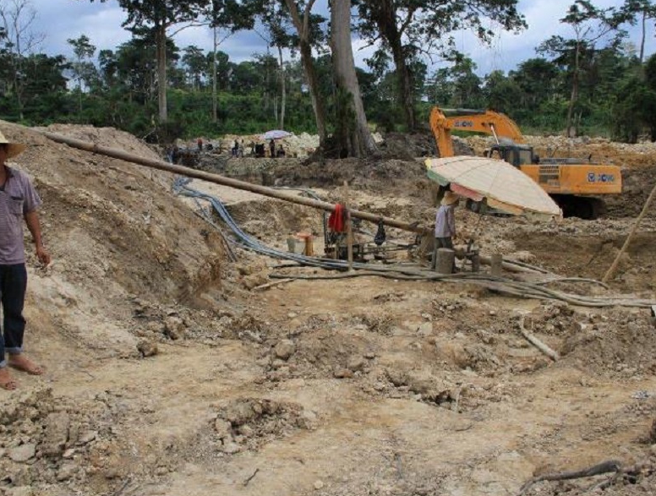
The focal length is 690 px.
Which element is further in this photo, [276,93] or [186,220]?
[276,93]

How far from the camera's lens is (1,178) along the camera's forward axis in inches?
173

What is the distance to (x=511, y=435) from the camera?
440 centimetres

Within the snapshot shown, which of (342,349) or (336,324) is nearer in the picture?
(342,349)

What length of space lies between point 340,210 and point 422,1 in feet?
57.2

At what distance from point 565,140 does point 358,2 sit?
11189 mm

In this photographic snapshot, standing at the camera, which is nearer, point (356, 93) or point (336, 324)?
point (336, 324)

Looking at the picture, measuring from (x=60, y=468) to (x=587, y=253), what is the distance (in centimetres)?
1003

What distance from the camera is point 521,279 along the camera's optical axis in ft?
30.2

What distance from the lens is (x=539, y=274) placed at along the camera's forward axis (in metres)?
9.53

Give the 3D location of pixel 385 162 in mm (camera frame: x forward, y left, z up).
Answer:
(19053, -1580, 2365)

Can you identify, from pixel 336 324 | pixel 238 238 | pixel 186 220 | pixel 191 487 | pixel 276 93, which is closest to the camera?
pixel 191 487

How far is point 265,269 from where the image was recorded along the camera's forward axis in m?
9.56

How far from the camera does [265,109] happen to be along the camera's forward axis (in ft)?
156

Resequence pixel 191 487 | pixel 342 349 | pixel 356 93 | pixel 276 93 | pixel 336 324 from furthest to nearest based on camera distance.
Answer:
pixel 276 93 > pixel 356 93 > pixel 336 324 > pixel 342 349 > pixel 191 487

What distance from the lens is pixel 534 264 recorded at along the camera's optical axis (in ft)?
36.4

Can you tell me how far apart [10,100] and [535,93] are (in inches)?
1394

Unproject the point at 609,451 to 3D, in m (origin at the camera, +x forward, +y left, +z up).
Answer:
(4.00, -1.64, -1.19)

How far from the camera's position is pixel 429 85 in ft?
179

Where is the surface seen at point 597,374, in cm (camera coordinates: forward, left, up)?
(568, -223, -105)

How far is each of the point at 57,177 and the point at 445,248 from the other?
199 inches

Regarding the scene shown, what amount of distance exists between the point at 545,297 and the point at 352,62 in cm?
1354

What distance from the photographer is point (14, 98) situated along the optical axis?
126ft
